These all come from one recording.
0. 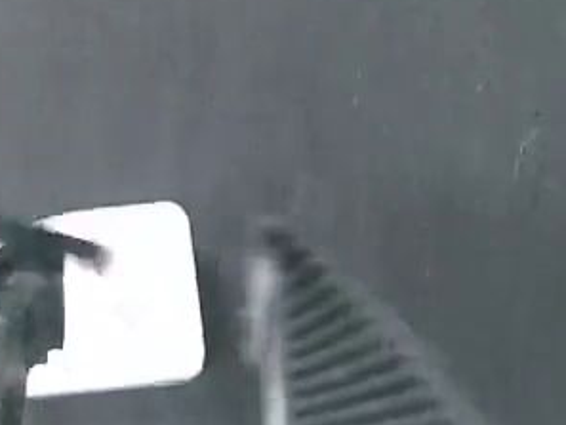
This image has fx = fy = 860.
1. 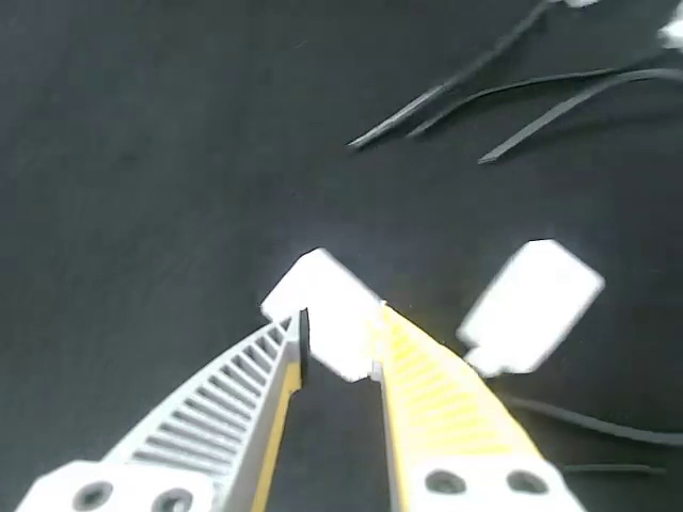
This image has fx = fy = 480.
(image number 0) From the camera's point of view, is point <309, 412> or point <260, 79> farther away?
point <260, 79>
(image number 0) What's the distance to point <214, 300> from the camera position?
approximately 17.8 cm
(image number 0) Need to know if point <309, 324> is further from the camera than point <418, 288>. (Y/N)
N
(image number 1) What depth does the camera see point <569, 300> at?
approximately 19.2 cm
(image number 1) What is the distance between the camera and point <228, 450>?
approximately 8.3 cm
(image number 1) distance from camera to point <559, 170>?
approximately 22.7 cm
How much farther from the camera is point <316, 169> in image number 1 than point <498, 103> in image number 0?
3.5 cm
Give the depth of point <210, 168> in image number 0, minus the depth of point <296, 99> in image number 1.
-5.5 cm
